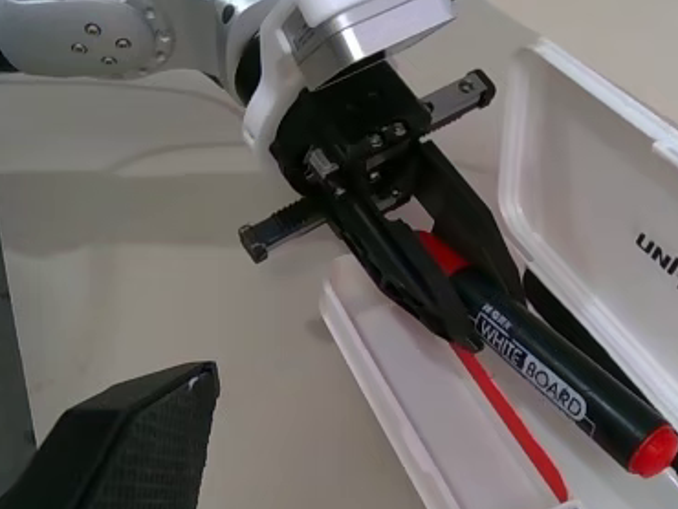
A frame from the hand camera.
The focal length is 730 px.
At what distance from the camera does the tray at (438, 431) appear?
260mm
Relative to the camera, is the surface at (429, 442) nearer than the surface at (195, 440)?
No
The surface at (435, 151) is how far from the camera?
273mm
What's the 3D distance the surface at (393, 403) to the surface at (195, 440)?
176mm
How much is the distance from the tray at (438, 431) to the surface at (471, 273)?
60mm
